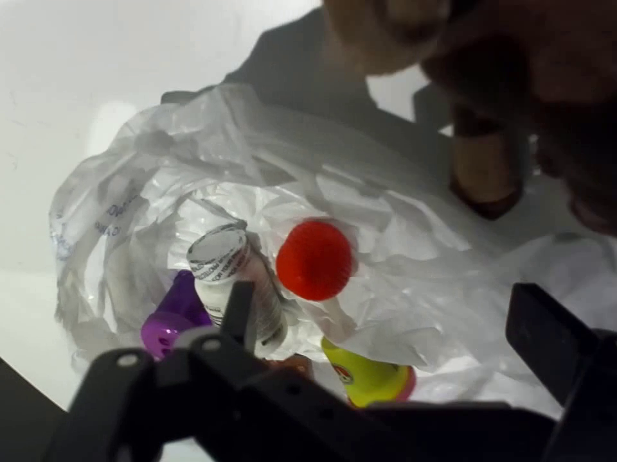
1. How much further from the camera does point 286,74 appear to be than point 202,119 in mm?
59 mm
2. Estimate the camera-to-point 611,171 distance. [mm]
125 mm
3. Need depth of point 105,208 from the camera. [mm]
202 mm
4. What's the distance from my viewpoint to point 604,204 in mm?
139 mm
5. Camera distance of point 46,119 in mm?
296 mm
